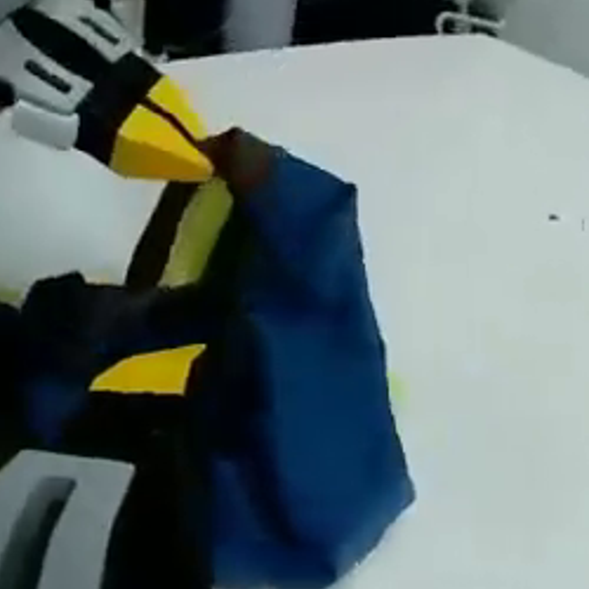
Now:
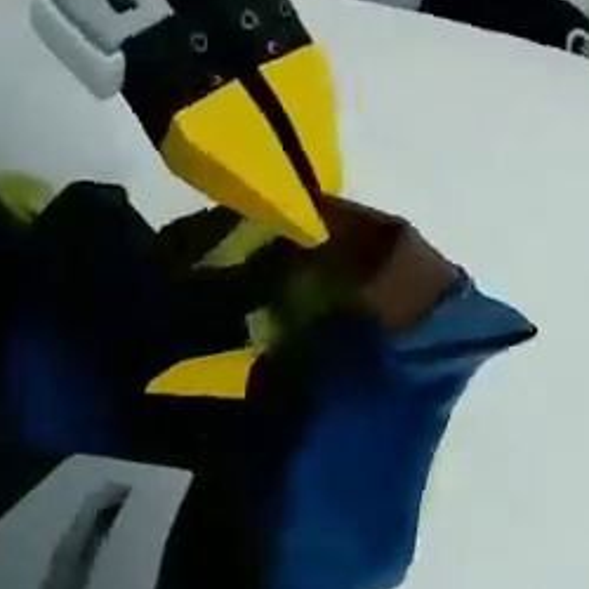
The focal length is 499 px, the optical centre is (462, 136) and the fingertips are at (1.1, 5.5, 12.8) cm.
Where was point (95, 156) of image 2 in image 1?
[49, 241]
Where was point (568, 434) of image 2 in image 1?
[531, 354]
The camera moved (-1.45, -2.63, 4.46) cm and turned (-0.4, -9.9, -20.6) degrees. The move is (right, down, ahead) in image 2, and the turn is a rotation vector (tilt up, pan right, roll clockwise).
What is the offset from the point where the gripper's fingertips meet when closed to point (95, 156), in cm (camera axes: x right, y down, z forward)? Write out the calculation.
In image 1: (49, 241)
Lens distortion: too large to triangulate
Estimated depth ≈ 23.1 cm
Right of the camera ≈ -21.2 cm
Down from the camera ≈ 1.1 cm
Offset = (right, down, depth) - fingertips = (-21.2, 1.1, 23.1) - (1.1, 5.5, 12.8) = (-22.3, -4.4, 10.3) cm
Between the fingers? no
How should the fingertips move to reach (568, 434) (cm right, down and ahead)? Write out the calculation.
In image 1: (531, 354)
Lens distortion: too large to triangulate
Estimated depth ≈ 25.1 cm
Right of the camera ≈ 6.3 cm
Down from the camera ≈ 17.5 cm
Offset = (right, down, depth) - fingertips = (6.3, 17.5, 25.1) - (1.1, 5.5, 12.8) = (5.2, 12.0, 12.3) cm
Between the fingers? no
